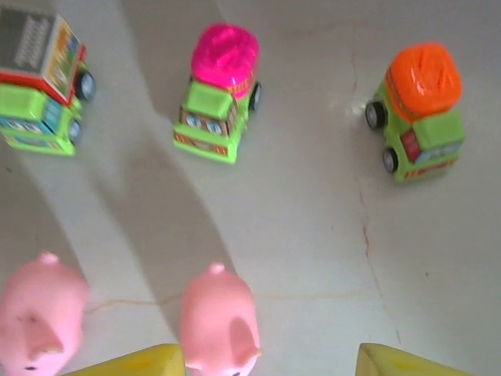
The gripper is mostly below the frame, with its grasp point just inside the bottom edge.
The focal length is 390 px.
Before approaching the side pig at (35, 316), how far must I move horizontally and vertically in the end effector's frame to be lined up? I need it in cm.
left by 8.7 cm, down by 2.2 cm

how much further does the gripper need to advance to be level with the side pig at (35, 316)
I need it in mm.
about 43 mm

